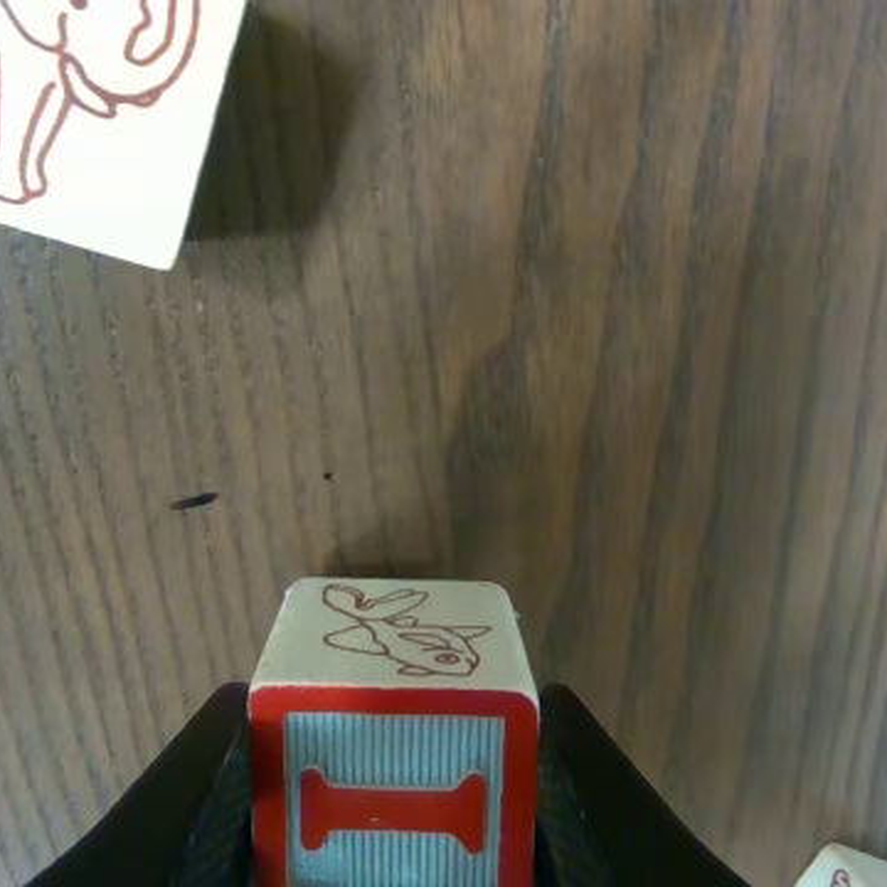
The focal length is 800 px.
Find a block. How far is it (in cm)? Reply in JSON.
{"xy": [392, 693], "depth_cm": 7.9}
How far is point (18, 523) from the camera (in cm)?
10.5
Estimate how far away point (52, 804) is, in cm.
12.0
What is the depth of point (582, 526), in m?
0.128
